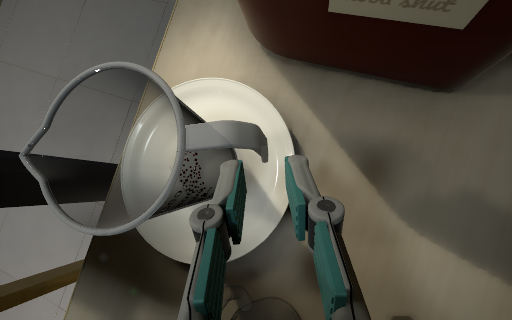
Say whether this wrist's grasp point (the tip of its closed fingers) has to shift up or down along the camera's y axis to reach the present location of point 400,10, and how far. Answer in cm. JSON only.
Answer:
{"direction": "up", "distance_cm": 11.1}

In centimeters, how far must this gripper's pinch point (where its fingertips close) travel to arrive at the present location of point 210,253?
5.7

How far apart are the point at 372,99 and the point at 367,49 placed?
0.06 meters

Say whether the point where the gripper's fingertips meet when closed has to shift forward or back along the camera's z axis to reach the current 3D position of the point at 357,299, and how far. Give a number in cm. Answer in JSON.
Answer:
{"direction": "back", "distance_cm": 6.3}

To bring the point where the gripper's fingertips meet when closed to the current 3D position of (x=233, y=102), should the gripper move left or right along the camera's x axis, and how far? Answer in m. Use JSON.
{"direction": "left", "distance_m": 0.030}

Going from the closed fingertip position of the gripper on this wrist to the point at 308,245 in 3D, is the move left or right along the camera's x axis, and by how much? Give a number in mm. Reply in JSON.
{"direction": "right", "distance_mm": 19}

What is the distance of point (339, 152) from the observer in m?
0.24

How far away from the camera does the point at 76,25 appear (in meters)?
1.51

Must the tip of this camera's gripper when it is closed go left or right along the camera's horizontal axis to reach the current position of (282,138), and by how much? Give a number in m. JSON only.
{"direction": "right", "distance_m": 0.021}

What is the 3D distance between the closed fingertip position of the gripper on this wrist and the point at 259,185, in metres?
0.11

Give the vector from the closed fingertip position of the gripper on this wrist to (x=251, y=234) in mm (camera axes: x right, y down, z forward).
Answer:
(-10, 58, 101)

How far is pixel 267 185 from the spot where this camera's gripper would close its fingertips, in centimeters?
10.8

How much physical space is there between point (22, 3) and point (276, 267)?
2.47 metres

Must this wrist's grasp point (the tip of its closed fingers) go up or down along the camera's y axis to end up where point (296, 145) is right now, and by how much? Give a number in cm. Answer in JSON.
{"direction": "up", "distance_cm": 3.2}

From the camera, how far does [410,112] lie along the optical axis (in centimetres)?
22.9

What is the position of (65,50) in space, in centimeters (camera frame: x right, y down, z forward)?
(-120.9, -69.5, 150.2)

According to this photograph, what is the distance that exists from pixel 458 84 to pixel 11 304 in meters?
0.87

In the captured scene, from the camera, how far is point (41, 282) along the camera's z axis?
576 millimetres

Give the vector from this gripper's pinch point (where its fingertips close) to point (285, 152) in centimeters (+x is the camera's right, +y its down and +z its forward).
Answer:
(2.4, -2.4, 10.0)

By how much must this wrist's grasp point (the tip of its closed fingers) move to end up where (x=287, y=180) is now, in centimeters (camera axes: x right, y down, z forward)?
(1.2, -0.5, -0.2)
